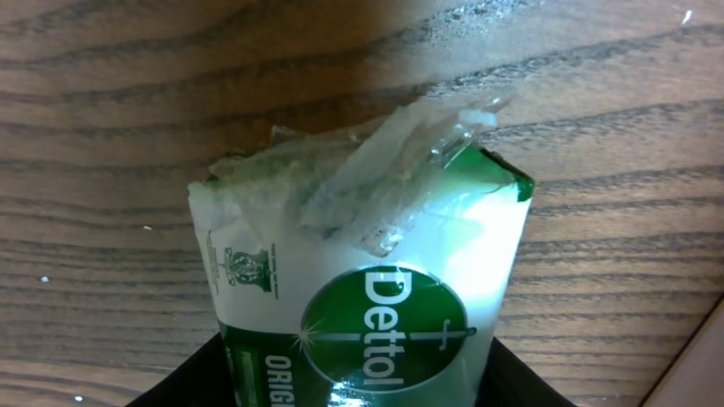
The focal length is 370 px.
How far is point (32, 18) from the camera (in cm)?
6.7
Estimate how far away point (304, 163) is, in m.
0.061
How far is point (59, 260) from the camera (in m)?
0.089
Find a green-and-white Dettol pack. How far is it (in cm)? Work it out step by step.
Pixel: (358, 232)
Opposite edges: (217, 309), (519, 236)
Apparent span = sqrt((519 - 217)^2 + (309 - 236)^2) = 311 px
Actual span ≈ 5.3 cm
Distance from the camera = focal length * actual span / apparent span = 370 * 5.3 / 311 = 6.3 cm
